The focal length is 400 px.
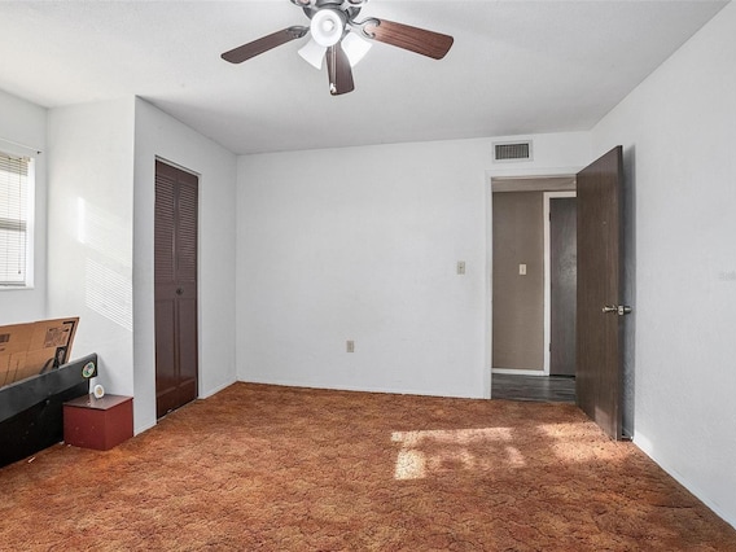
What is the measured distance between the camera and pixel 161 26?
2014mm

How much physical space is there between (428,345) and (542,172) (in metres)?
1.90

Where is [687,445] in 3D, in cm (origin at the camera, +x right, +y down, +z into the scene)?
(174, 92, 230)

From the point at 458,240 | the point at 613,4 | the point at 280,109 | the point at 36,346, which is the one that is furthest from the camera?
the point at 458,240

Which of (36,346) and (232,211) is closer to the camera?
(36,346)

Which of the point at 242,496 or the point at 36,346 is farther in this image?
the point at 36,346

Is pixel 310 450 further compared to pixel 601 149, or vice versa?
pixel 601 149

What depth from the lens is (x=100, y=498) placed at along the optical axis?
204 centimetres

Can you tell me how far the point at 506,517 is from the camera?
77.7 inches

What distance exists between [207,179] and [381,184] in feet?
5.47

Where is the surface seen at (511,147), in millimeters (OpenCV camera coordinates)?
(1305, -1183, 3775)

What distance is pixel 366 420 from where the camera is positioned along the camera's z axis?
3225 mm

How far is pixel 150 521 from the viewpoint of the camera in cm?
186

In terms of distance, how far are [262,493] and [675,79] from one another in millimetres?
3273

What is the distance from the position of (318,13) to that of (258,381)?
3.55 m

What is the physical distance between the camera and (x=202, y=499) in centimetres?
205

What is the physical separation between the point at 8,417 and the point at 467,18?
3.36 meters

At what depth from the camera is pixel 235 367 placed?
4.29 metres

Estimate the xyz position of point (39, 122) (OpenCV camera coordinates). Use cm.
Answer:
(-246, -115, 292)

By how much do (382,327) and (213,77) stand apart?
2.57 meters

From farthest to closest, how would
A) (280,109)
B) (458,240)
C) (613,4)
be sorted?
(458,240) > (280,109) > (613,4)

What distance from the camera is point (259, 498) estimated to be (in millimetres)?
2080

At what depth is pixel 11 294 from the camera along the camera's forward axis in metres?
2.73
